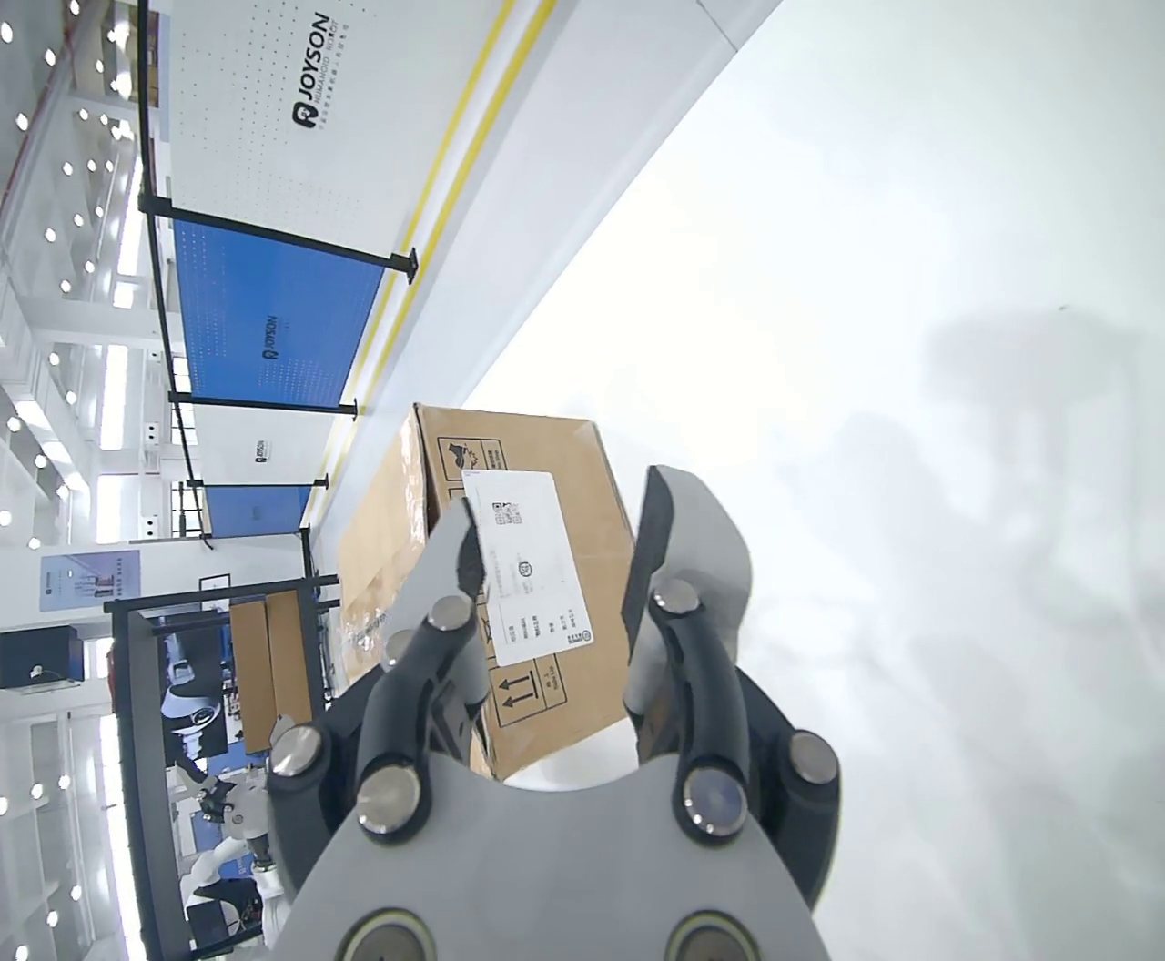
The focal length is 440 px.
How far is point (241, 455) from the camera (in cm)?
259.0
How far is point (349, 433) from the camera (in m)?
2.740
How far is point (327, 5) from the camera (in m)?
1.232
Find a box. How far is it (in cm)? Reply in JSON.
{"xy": [572, 692], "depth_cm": 29.0}
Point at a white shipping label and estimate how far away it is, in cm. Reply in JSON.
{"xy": [535, 605], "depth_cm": 29.9}
